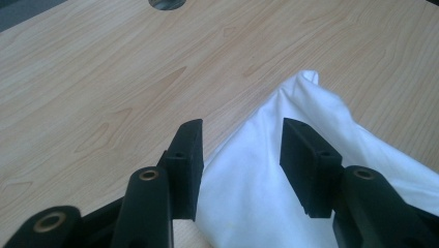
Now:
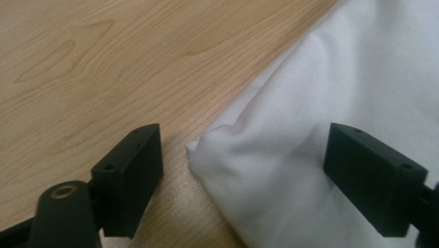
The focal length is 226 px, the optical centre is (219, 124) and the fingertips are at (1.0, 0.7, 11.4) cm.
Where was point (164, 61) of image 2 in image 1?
[163, 135]
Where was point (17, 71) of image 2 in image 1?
[75, 145]
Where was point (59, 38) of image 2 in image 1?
[99, 122]
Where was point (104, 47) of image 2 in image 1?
[126, 126]
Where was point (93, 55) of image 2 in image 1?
[120, 132]
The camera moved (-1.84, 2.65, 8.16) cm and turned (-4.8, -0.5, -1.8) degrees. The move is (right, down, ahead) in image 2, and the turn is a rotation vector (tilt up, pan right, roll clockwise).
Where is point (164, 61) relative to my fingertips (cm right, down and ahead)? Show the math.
In image 1: (163, 135)
Lens distortion: small
Without the rotation = (163, 135) rotated by (4.8, 0.5, 1.8) degrees = (165, 114)
Parallax in y = 114 - 61 = 53 px
Pixels from centre = 114 - 124 = -10 px
Depth = (focal length * move down - pixels from centre * move ahead) / parallax = (226 * 2.65 - (-10) * 8.16) / 53 = (598.9 - (-81.6)) / 53 = 680.5 / 53 = 12.8 cm
Right of the camera = (x - centre x) * depth / focal length = (164 - 219) * 12.8 / 226 = -3.1 cm
Down from the camera = (y - centre y) * depth / focal length = (61 - 124) * 12.8 / 226 = -3.6 cm
From the fingertips = (right, down, depth) - fingertips = (-3.1, -3.6, 12.8) - (1.0, 0.7, 11.4) = (-4.1, -4.3, 1.4) cm
If I closed now, would that point be between the fingertips? no
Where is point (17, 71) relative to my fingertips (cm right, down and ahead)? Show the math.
In image 1: (75, 145)
Lens distortion: small
Without the rotation = (75, 145) rotated by (4.8, 0.5, 1.8) degrees = (78, 121)
Parallax in x = 78 - 17 = 61 px
Pixels from centre = 78 - 219 = -141 px
Depth = (focal length * move right - pixels from centre * move ahead) / parallax = (226 * (-1.84) - (-141) * 8.16) / 61 = (-415.84 - (-1150.56)) / 61 = 734.72 / 61 = 12.0 cm
Right of the camera ≈ -10.9 cm
Down from the camera ≈ -2.8 cm
From the fingertips = (right, down, depth) - fingertips = (-10.9, -2.8, 12.0) - (1.0, 0.7, 11.4) = (-11.9, -3.5, 0.6) cm
If I closed now, would that point be between the fingertips? no
